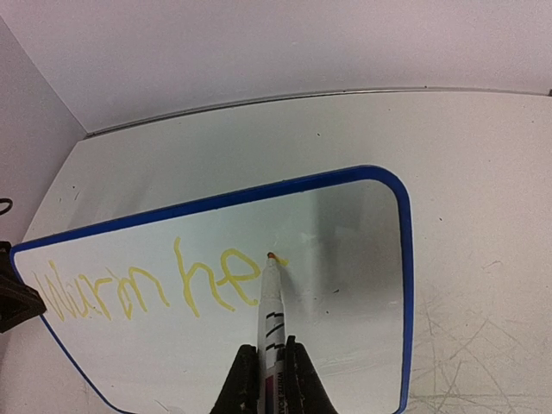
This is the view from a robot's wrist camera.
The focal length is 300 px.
(1) Does the white marker at (272,315) fall at a range of less than 8 inches from the camera? Return a boolean.
Solution: true
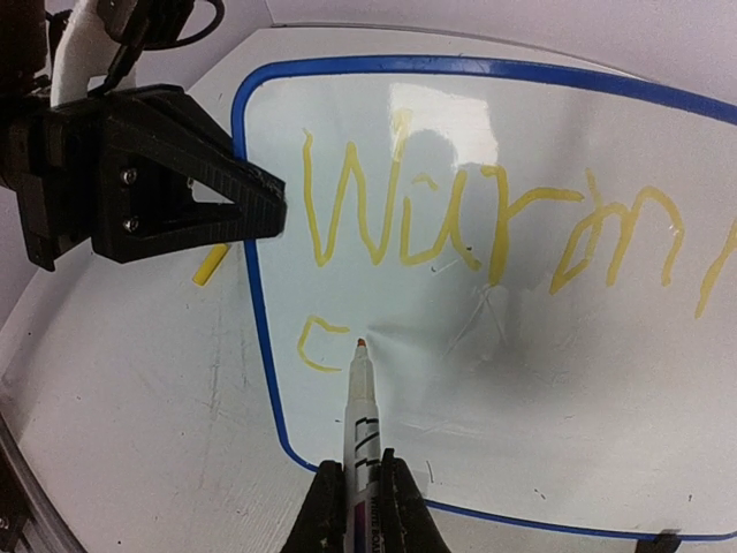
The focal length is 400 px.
(2) Does the white marker at (363,403) fall at a range of less than 8 inches from the camera? Return a boolean.
Solution: true
